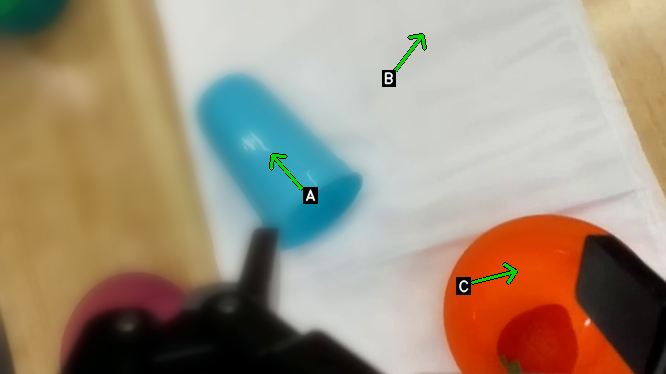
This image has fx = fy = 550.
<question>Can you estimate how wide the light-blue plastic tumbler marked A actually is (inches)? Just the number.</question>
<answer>2.4</answer>
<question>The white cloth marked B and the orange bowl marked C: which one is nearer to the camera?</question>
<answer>orange bowl</answer>
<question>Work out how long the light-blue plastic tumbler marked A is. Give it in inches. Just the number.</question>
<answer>5.2</answer>
